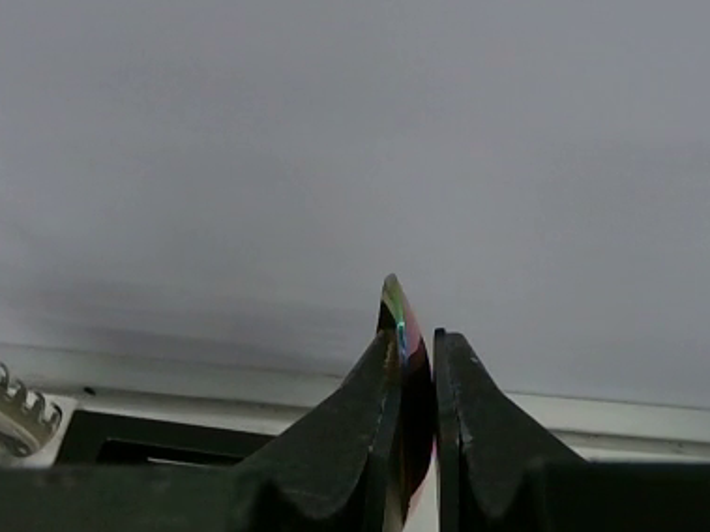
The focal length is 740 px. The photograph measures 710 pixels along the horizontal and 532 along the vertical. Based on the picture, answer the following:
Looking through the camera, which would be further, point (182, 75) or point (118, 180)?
point (118, 180)

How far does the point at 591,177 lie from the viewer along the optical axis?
269mm

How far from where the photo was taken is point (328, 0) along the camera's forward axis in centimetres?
21.8

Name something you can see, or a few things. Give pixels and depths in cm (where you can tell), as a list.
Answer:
- fork (19, 407): 25.2 cm
- thin iridescent utensil (396, 300)

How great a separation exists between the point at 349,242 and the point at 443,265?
4.4 centimetres

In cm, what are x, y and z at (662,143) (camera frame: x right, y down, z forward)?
(10.8, -4.3, 24.9)

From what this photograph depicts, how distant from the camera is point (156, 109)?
26.8 centimetres

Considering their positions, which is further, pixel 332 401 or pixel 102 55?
pixel 102 55

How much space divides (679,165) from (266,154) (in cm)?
15.3

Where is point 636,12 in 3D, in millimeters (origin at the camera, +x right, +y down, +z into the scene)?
(82, -74, 205)

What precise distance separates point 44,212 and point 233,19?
15.5 centimetres

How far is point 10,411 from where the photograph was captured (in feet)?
0.826

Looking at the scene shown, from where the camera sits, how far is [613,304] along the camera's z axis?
1.126ft

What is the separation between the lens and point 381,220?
12.15 inches

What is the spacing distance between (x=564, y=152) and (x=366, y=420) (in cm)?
18.9

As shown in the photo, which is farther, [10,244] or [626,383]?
[626,383]

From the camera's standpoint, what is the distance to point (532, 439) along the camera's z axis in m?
0.088

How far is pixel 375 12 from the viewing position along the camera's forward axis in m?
0.219
